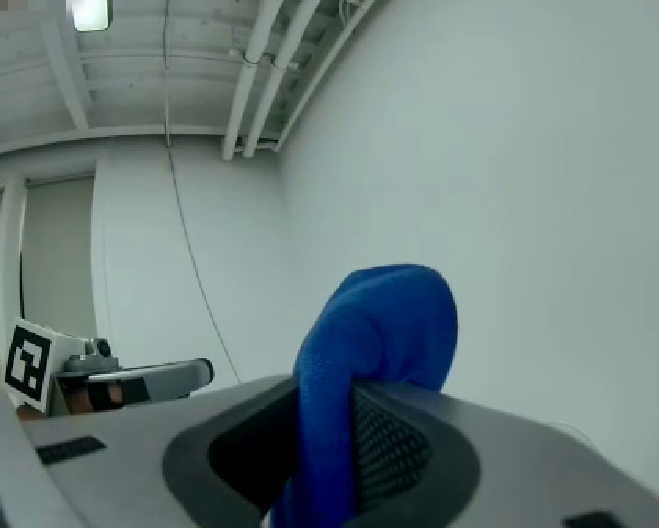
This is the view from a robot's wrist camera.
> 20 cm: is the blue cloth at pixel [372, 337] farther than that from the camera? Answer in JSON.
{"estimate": false}
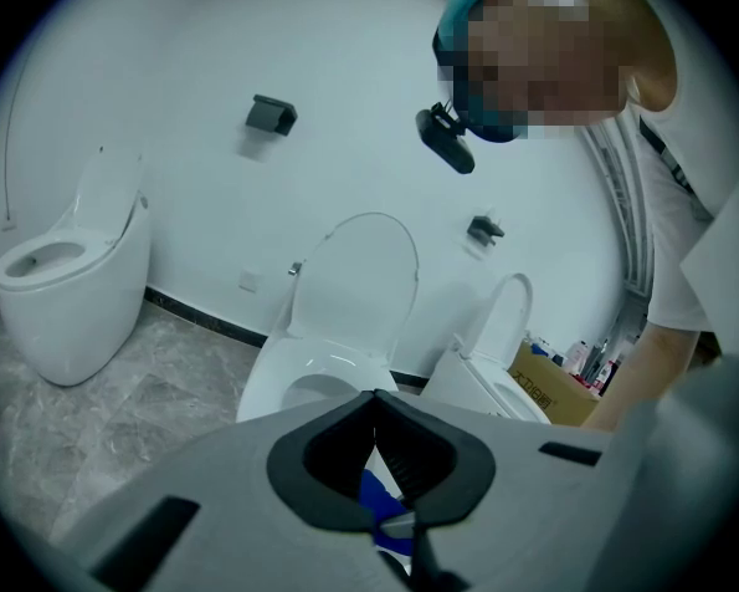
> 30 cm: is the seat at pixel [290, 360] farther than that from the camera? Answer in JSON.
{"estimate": true}
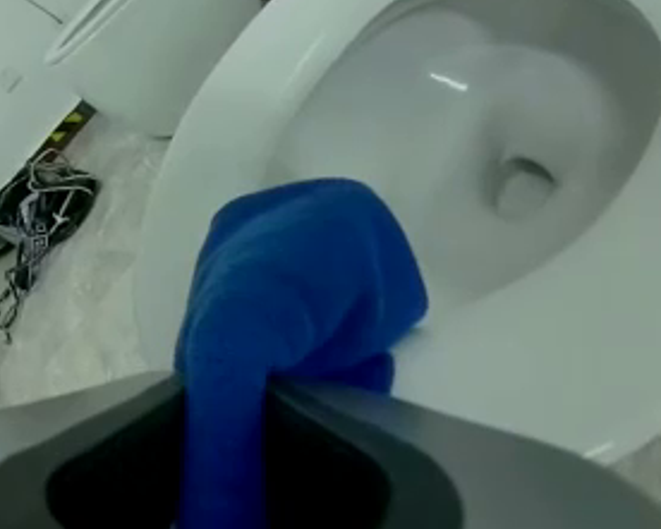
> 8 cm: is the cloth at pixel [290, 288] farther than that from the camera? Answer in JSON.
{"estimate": true}
